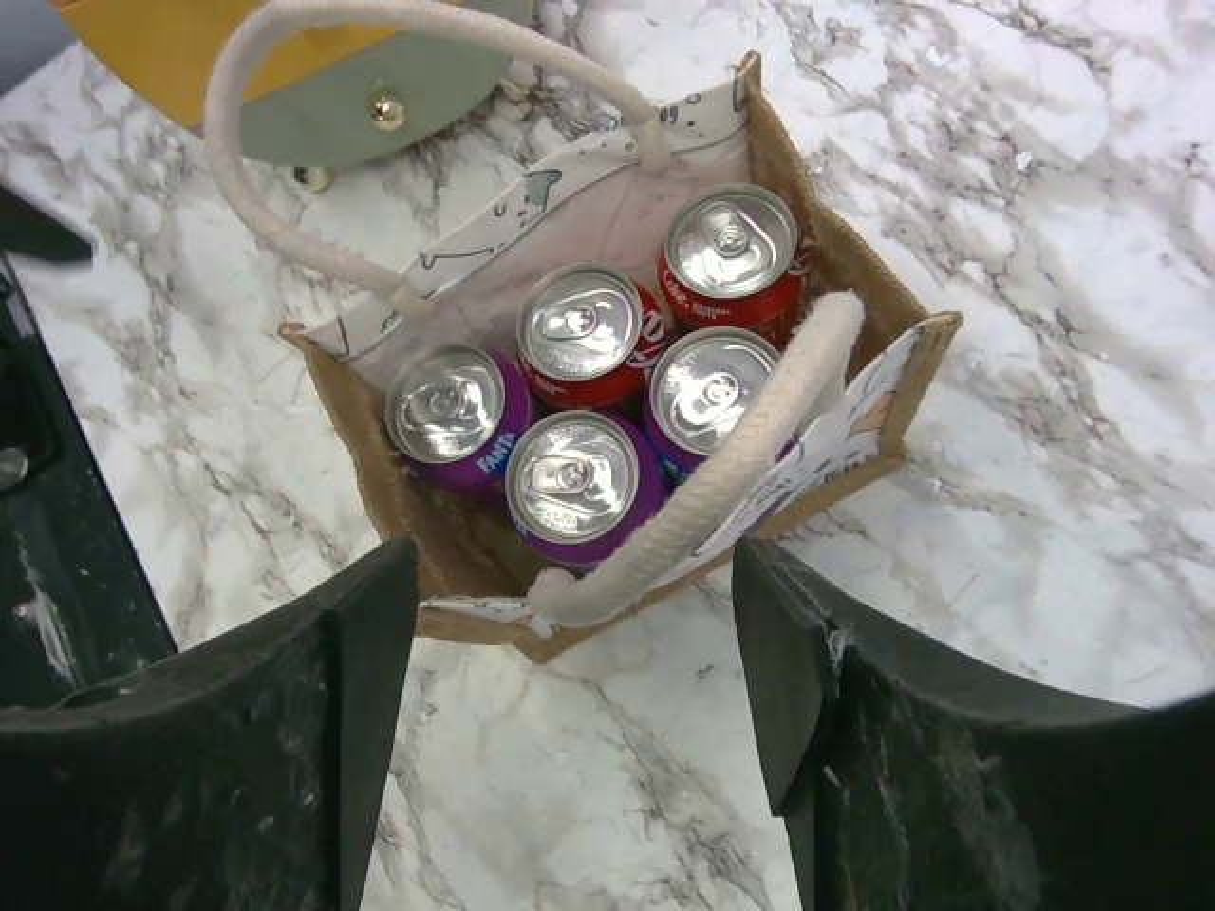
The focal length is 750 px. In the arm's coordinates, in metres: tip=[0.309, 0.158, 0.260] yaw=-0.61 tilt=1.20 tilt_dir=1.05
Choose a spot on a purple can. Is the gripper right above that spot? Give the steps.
Purple can: at (568, 475)
Where the gripper would land: (600, 568)
Offset right in the image ~ -0.036 m
Offset up in the image ~ 0.055 m
Image right, in the arm's axes = (cos(yaw), sin(yaw)) = (cos(-0.61), sin(-0.61)) = (0.820, -0.573)
Image up, in the arm's axes = (-sin(yaw), cos(yaw)) = (0.573, 0.820)
Move = offset right * image right + offset up * image up = -0.036 * (0.820, -0.573) + 0.055 * (0.573, 0.820) = (0.002, 0.066) m
Goal = tip + move = (0.309, 0.158) + (0.002, 0.066) = (0.311, 0.224) m
Length of the move = sqrt(0.002**2 + 0.066**2) = 0.066 m
Lined up (within 0.02 m)? 0.066 >= 0.02, so no
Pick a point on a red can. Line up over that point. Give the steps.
Red can: at (733, 247)
Where the gripper would land: (600, 568)
Offset right in the image ~ 0.034 m
Offset up in the image ~ 0.147 m
Image right, in the arm's axes = (cos(yaw), sin(yaw)) = (cos(-0.61), sin(-0.61)) = (0.820, -0.573)
Image up, in the arm's axes = (-sin(yaw), cos(yaw)) = (0.573, 0.820)
Move = offset right * image right + offset up * image up = 0.034 * (0.820, -0.573) + 0.147 * (0.573, 0.820) = (0.112, 0.101) m
Goal = tip + move = (0.309, 0.158) + (0.112, 0.101) = (0.421, 0.259) m
Length of the move = sqrt(0.112**2 + 0.101**2) = 0.151 m
Lined up before the move (within 0.02 m)? 0.151 >= 0.02, so no
